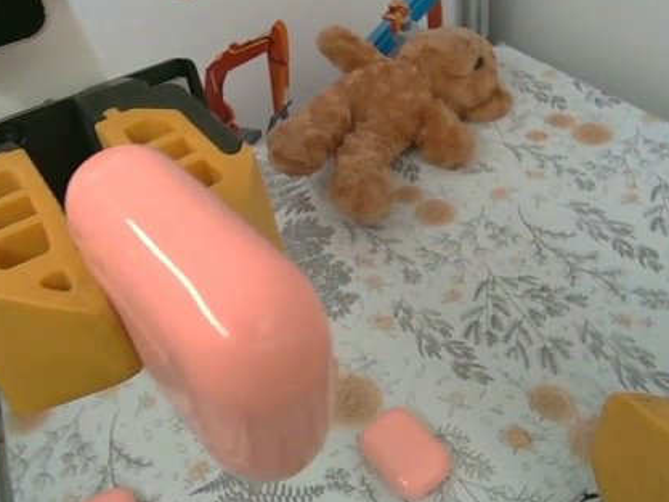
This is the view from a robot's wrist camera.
(1) In this picture, how far from the camera is the case at (x=202, y=305)?
Solution: 0.087 metres
(2) Who's farther from the camera here, the cloth at (x=509, y=491) or the point at (x=348, y=291)?
Solution: The point at (x=348, y=291)
(3) is the point at (x=270, y=121) closer than 0.42 metres to the camera
Solution: No
